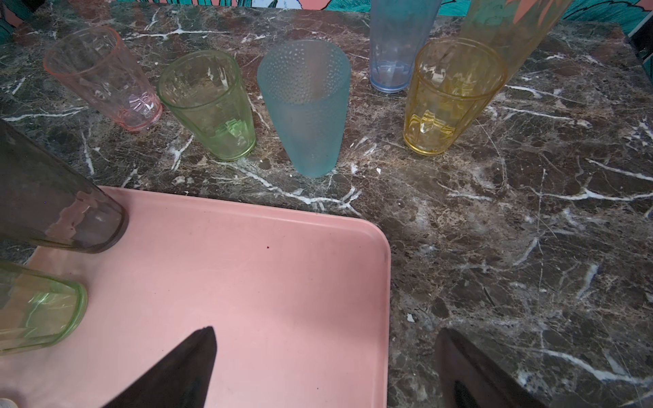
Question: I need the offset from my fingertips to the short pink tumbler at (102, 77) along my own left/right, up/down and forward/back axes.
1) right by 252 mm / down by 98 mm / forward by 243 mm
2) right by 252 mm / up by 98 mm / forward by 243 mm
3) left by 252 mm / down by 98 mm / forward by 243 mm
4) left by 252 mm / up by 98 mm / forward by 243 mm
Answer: 4)

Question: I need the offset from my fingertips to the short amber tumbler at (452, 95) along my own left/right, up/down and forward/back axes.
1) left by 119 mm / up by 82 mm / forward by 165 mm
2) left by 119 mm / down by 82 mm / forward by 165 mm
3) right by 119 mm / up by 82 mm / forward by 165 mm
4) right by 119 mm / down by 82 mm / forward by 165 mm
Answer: 3)

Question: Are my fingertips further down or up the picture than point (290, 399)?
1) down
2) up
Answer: 2)

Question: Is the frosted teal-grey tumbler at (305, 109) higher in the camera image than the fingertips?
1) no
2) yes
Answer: 2)

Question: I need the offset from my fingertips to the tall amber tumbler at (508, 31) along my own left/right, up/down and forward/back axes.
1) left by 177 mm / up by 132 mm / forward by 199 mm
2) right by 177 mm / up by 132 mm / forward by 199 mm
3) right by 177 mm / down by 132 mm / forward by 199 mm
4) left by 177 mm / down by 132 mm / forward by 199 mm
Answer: 2)

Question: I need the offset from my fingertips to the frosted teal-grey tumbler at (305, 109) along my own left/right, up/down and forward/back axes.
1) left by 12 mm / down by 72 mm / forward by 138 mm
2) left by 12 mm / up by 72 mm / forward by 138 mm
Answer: 2)

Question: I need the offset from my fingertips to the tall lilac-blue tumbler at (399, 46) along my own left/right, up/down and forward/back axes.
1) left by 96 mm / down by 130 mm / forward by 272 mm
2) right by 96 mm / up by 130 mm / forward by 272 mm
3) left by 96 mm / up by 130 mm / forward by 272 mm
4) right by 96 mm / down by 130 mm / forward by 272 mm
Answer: 2)

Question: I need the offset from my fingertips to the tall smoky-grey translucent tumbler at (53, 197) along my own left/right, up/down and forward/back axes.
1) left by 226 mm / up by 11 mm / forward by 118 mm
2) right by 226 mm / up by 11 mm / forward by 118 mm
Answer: 1)

